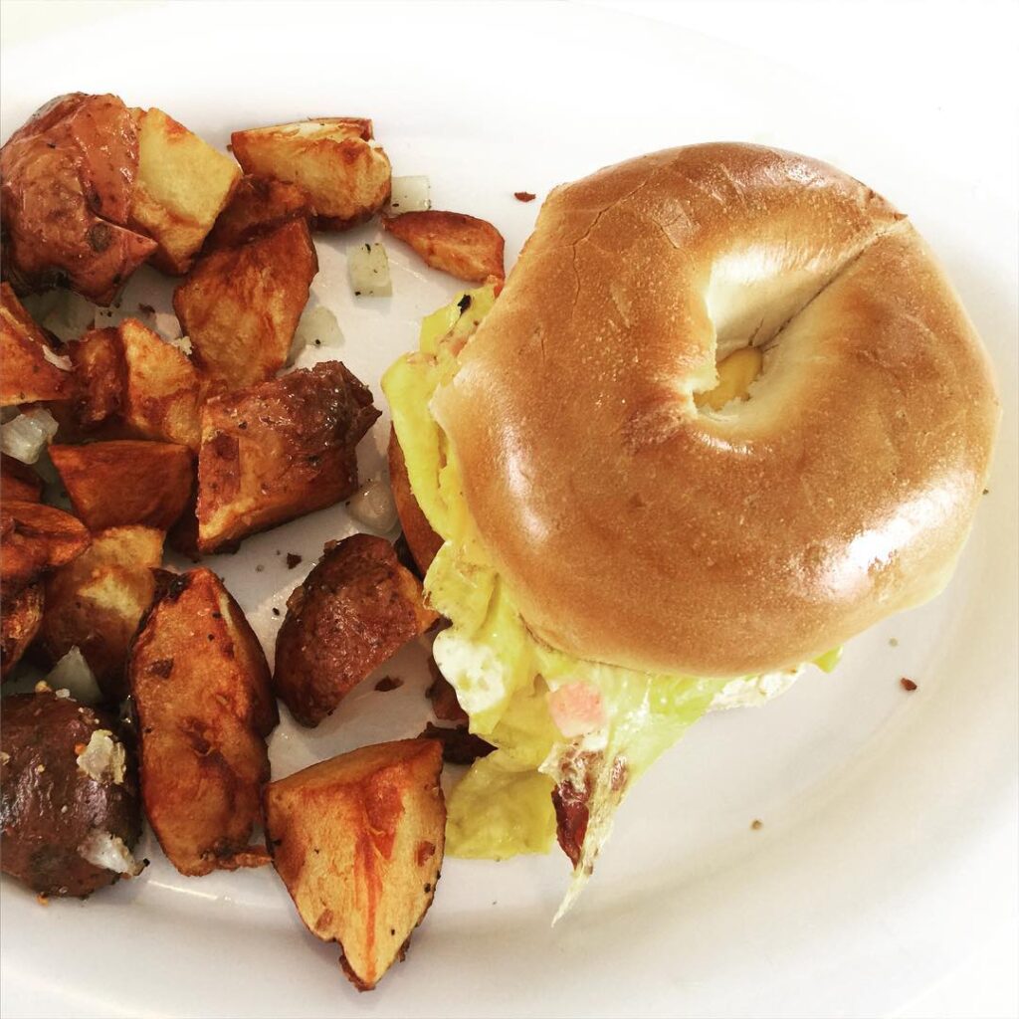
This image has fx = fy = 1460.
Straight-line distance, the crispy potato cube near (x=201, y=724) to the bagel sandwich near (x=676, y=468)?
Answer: About 10.8 cm.
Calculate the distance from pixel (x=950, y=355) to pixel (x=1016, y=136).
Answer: About 12.0 cm.
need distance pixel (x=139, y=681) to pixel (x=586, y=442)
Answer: About 10.1 cm.
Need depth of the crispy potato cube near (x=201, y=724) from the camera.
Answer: About 29.1 cm.
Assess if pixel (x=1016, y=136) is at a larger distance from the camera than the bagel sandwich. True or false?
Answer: True.
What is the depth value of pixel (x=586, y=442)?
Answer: About 26.5 cm.
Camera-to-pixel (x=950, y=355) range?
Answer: About 28.0 cm.
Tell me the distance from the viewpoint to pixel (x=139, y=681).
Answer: About 28.8 cm.
